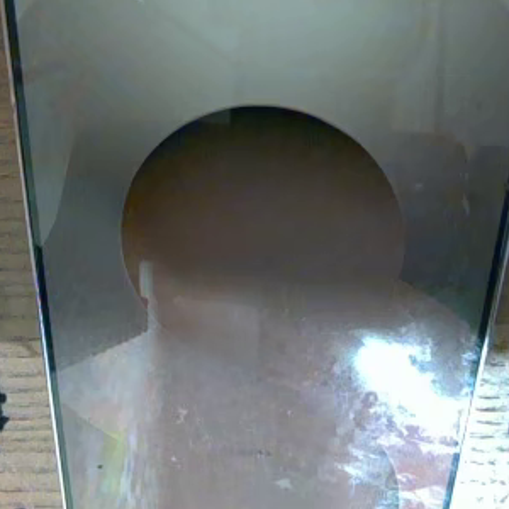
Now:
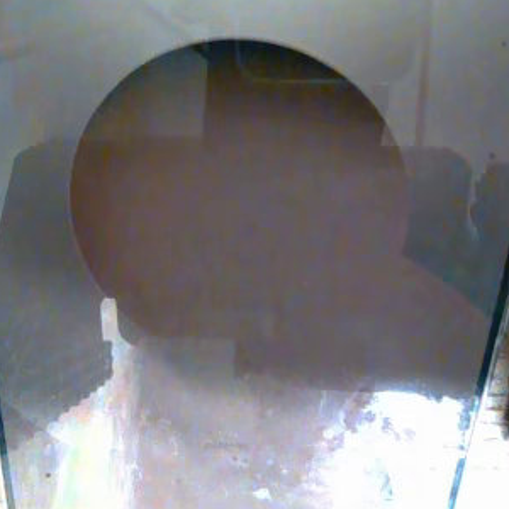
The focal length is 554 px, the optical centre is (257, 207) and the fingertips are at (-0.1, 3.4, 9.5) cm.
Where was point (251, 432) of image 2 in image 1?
[274, 428]
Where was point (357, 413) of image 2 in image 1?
[364, 412]
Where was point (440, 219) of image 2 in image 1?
[431, 250]
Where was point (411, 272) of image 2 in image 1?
[407, 292]
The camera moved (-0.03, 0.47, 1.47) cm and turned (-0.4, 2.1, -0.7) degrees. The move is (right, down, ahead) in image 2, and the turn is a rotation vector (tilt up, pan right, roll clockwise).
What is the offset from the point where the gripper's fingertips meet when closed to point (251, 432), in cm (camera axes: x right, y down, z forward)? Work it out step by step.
In image 1: (274, 428)
Lens distortion: small
With the camera's turn undone = (274, 428) rotated by (0.4, -2.1, 0.7) degrees = (251, 424)
Disparity in y = 424 - 432 = -8 px, too small to triangulate
Estimated depth ~ 9.1 cm
Right of the camera = (x - centre x) * depth / focal length = (251 - 257) * 9.1 / 554 = -0.1 cm
Down from the camera = (y - centre y) * depth / focal length = (432 - 207) * 9.1 / 554 = 3.7 cm
Offset = (right, down, depth) - fingertips = (-0.1, 3.7, 9.1) - (-0.1, 3.4, 9.5) = (0.0, 0.3, -0.4) cm
Between the fingers? yes
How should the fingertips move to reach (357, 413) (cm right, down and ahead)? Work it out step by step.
In image 1: (364, 412)
Lens distortion: small
With the camera's turn undone = (364, 412) rotated by (0.4, -2.1, 0.7) degrees = (340, 407)
Disparity in x = 340 - 357 = -17 px
Pixels from centre = 340 - 257 = 83 px
Depth = (focal length * move right - pixels from centre * move ahead) / disparity = (554 * (-0.03) - 83 * 1.47) / (-17) = (-16.62 - 122.01) / (-17) = -138.63 / (-17) = 8.2 cm
Right of the camera = (x - centre x) * depth / focal length = (357 - 257) * 8.2 / 554 = 1.5 cm
Down from the camera = (y - centre y) * depth / focal length = (413 - 207) * 8.2 / 554 = 3.0 cm
Offset = (right, down, depth) - fingertips = (1.5, 3.0, 8.2) - (-0.1, 3.4, 9.5) = (1.6, -0.4, -1.3) cm
Between the fingers? yes
